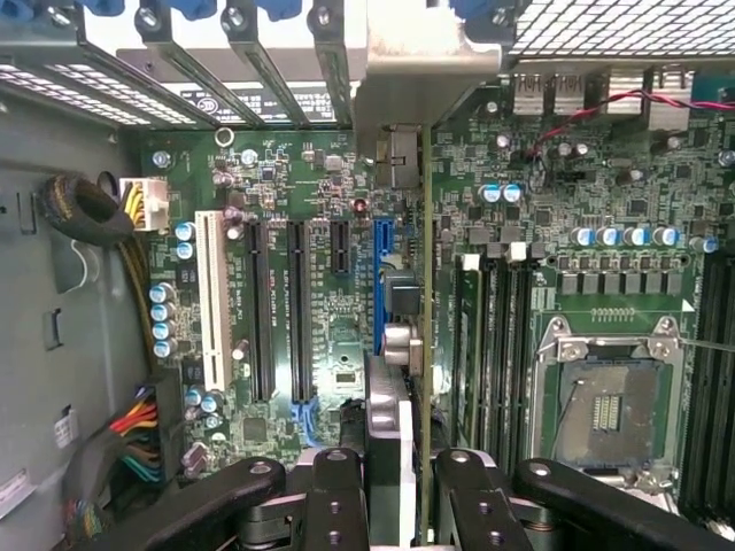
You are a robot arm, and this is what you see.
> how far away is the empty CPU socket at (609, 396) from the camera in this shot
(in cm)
~23.1 cm
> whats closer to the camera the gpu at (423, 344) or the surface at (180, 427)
The gpu at (423, 344)
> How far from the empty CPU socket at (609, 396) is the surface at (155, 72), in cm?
~24.4 cm
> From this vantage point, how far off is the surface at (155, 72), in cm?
~13.1 cm
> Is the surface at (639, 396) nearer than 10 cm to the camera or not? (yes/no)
No
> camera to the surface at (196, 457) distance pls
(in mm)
~231 mm
